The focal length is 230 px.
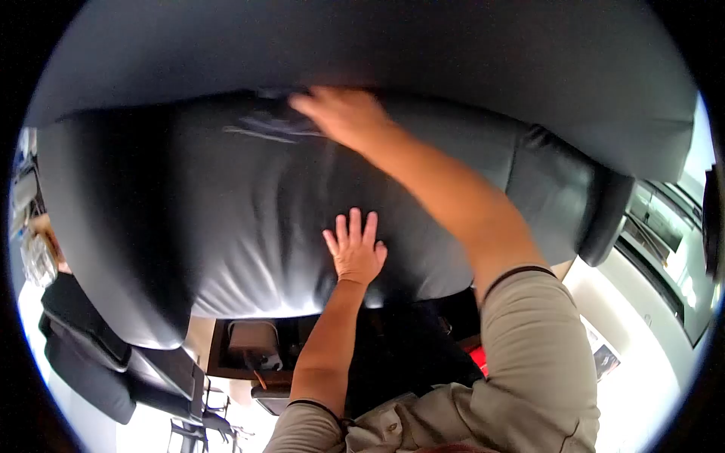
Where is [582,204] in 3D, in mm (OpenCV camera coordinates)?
(900, -81, 654)

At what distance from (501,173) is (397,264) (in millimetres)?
346

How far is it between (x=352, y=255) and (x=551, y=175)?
625 millimetres

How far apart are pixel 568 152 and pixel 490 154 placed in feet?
1.285

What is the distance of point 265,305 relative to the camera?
0.498m

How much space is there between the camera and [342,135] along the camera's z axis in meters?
0.296

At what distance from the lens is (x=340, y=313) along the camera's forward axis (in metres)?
0.376

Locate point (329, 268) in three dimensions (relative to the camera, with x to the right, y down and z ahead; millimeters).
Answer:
(-79, 92, 477)

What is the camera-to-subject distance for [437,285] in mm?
602

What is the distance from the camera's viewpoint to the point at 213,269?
1.349ft

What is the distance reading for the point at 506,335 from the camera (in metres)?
0.154

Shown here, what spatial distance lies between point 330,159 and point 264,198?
0.418 feet

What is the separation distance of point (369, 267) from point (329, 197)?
157 mm

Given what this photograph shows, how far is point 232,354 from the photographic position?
2.361ft

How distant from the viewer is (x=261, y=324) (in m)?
0.940

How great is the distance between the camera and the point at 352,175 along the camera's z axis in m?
0.403

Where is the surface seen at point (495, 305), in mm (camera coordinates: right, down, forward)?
(118, 75, 181)
